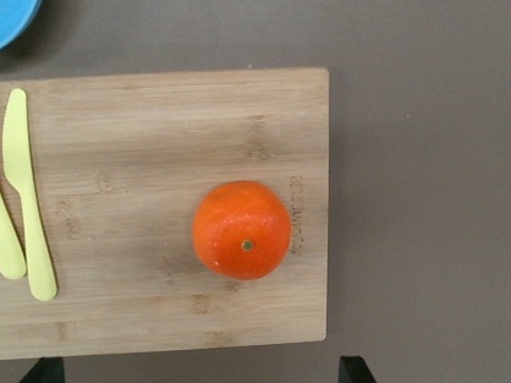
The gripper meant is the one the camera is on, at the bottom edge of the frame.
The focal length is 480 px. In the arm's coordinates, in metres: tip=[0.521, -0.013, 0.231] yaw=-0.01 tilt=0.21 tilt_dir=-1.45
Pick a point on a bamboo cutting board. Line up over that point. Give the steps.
Bamboo cutting board: pixel (132, 147)
Where the gripper would land: (210, 194)
Gap right in the image ≈ -0.060 m
Gap up in the image ≈ 0.030 m
Image right, in the arm's axes = (cos(yaw), sin(yaw)) = (cos(-0.01), sin(-0.01)) = (1.000, -0.010)
Image up, in the arm's axes = (-sin(yaw), cos(yaw)) = (0.010, 1.000)
Move = gap right * image right + gap up * image up = -0.060 * (1.000, -0.010) + 0.030 * (0.010, 1.000) = (-0.060, 0.031) m
New position = tip + move = (0.521, -0.013) + (-0.060, 0.031) = (0.461, 0.018) m
Distance to move = sqrt((-0.060)^2 + 0.031^2) = 0.068 m
Already lined up (within 0.02 m)? 0.068 >= 0.02, so no
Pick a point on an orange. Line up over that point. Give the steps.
Orange: pixel (241, 231)
Where the gripper would land: (210, 194)
Gap right in the image ≈ 0.021 m
Gap up in the image ≈ -0.020 m
Image right, in the arm's axes = (cos(yaw), sin(yaw)) = (cos(-0.01), sin(-0.01)) = (1.000, -0.010)
Image up, in the arm's axes = (-sin(yaw), cos(yaw)) = (0.010, 1.000)
Move = gap right * image right + gap up * image up = 0.021 * (1.000, -0.010) + (-0.020) * (0.010, 1.000) = (0.021, -0.020) m
New position = tip + move = (0.521, -0.013) + (0.021, -0.020) = (0.542, -0.033) m
Distance to move = sqrt(0.021^2 + (-0.020)^2) = 0.029 m
Already lined up (within 0.02 m)? 0.029 >= 0.02, so no
